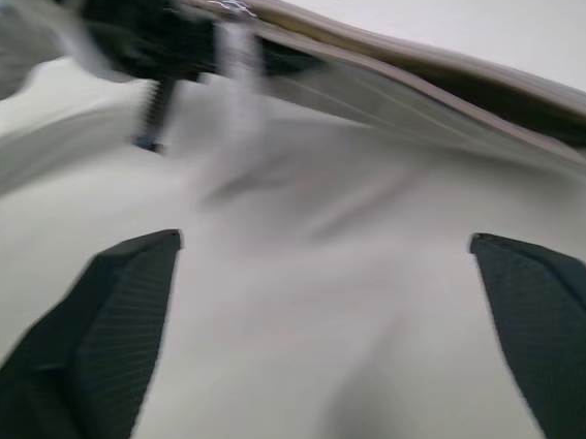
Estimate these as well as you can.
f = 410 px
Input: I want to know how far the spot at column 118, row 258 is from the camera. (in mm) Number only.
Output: 74
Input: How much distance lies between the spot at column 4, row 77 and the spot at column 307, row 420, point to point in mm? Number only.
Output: 253
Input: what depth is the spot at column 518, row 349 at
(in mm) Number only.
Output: 82
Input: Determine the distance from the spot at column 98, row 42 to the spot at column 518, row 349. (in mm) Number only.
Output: 180
